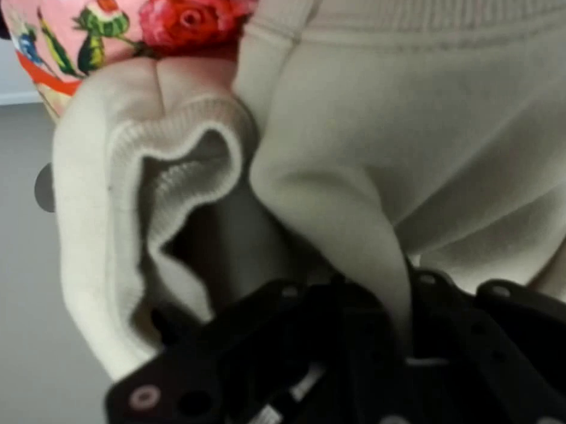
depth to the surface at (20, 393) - 75.2cm
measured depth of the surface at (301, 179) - 13.2cm
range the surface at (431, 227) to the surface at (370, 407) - 10.0cm
